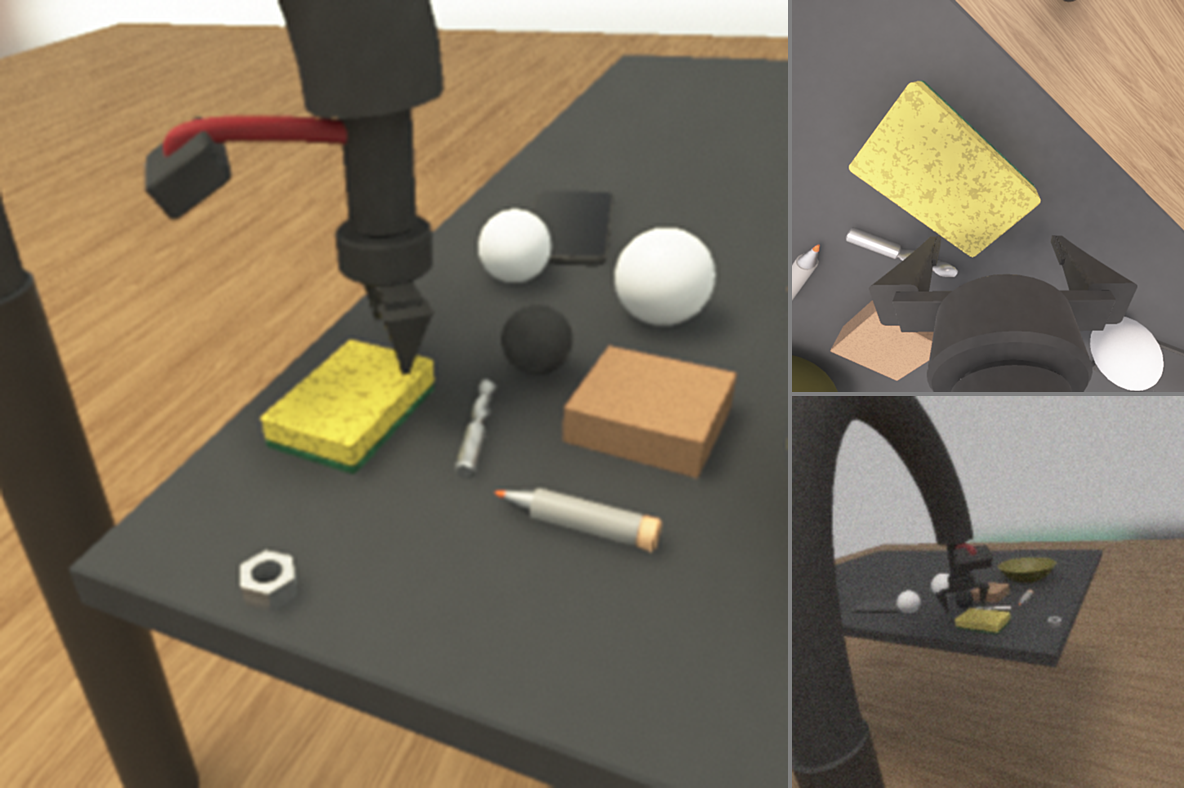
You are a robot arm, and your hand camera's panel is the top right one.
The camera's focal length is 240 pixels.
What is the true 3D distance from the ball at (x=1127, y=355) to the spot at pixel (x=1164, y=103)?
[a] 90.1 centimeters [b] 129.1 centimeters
[a] 90.1 centimeters
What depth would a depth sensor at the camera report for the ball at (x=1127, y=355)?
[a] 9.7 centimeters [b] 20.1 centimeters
[b] 20.1 centimeters
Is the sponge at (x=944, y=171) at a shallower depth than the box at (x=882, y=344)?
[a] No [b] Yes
[b] Yes
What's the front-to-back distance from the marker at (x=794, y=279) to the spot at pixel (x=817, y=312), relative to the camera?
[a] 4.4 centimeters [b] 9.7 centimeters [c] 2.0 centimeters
[a] 4.4 centimeters
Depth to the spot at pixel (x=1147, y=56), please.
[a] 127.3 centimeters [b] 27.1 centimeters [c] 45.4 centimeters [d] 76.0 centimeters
[d] 76.0 centimeters
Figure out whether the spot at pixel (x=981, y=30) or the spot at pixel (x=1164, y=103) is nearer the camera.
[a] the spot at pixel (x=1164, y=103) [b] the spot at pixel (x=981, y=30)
[b] the spot at pixel (x=981, y=30)
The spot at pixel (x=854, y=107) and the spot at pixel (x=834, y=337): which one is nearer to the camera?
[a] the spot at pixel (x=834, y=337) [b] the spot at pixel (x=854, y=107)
[b] the spot at pixel (x=854, y=107)
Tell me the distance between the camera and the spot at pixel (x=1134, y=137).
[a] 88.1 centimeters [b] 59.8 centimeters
[a] 88.1 centimeters
